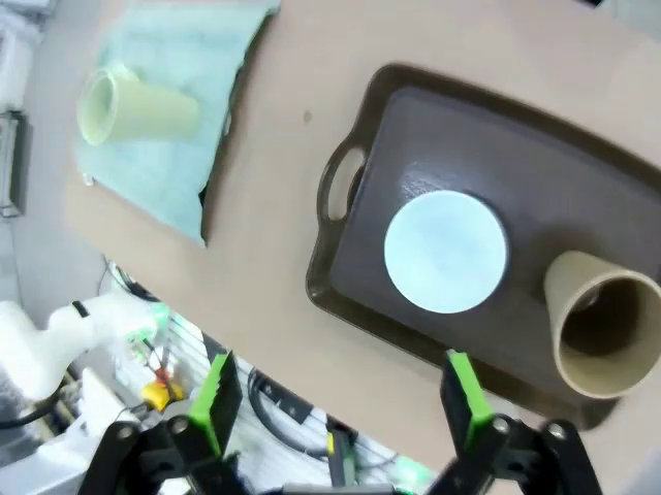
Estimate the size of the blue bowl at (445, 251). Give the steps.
Physical size ≈ 11.4 cm
Opposite edges: (446, 190), (446, 312)
Size in pixels = 312 - 190 = 122 px
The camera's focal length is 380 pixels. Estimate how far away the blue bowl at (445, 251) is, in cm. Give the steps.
Distance = focal length · physical size / size in pixels = 380 · 11.4 / 122 = 35.5 cm
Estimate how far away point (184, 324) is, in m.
0.794
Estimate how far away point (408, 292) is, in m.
0.352
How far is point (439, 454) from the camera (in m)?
0.429
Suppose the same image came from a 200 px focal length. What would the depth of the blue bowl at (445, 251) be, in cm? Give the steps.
Distance = focal length · physical size / size in pixels = 200 · 11.4 / 122 = 18.7 cm
